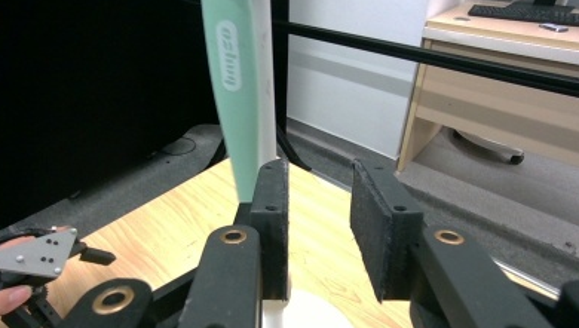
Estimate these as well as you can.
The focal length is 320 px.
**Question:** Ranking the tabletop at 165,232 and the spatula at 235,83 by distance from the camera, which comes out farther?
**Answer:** The tabletop.

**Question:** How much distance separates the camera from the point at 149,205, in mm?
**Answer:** 610 mm.

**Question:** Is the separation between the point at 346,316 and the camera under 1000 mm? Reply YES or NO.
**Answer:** YES.

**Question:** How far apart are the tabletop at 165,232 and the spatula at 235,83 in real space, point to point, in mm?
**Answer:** 505 mm.

